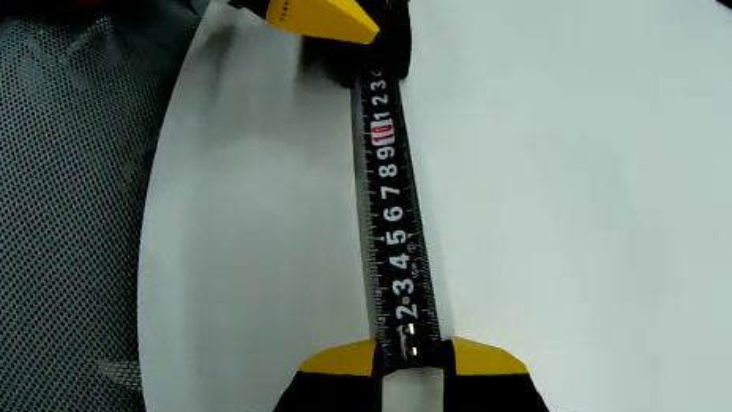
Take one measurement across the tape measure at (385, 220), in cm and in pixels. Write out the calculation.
True span ≈ 2.4 cm
Edges: (361, 225), (420, 215)
Span in the image = sqrt((420 - 361)^2 + (225 - 215)^2) = 60 px
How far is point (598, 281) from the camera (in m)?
0.13
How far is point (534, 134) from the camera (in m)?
0.16
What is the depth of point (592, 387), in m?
0.11
